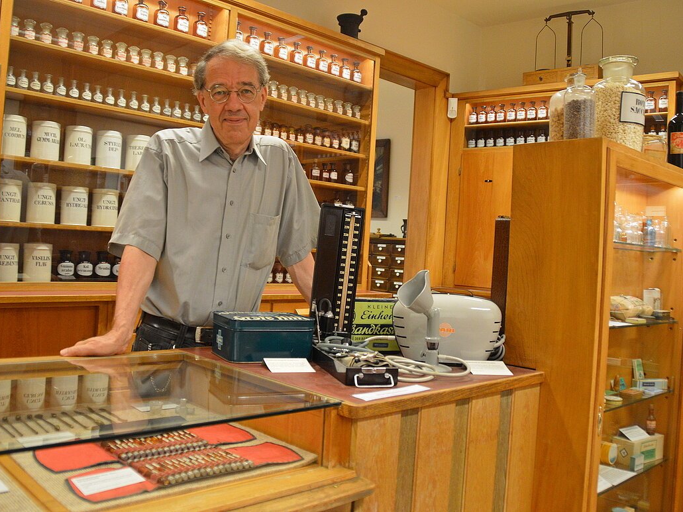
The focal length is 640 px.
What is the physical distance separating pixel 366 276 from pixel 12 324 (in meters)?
2.43

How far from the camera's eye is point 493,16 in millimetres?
6119

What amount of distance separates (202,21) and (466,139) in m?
2.96

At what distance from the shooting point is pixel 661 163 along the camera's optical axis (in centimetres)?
209

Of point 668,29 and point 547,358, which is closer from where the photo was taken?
point 547,358

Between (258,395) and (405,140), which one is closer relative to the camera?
(258,395)

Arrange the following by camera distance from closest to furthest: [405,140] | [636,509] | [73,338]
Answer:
[636,509], [73,338], [405,140]

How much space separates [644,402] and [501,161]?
3.64 metres

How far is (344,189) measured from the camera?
15.4 ft

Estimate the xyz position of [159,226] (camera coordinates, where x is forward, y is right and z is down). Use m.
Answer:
(1.85, -0.52, -0.08)

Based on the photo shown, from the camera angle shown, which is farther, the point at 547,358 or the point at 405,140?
the point at 405,140

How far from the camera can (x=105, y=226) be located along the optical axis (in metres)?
3.44

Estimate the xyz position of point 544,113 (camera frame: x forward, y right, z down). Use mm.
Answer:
(5471, 1747, -1223)

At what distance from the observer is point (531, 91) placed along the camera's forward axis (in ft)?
18.1

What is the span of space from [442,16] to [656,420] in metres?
4.58

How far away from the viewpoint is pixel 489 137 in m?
5.89

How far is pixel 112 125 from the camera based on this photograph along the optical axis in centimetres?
353

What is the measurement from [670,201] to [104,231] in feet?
8.88

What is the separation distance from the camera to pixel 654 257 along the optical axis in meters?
2.32

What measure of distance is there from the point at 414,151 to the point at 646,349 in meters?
3.92

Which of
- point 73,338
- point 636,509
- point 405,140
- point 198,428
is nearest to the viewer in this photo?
point 198,428

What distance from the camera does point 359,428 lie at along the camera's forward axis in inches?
46.4

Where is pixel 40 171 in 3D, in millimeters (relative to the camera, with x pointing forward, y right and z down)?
(3227, -1494, -421)
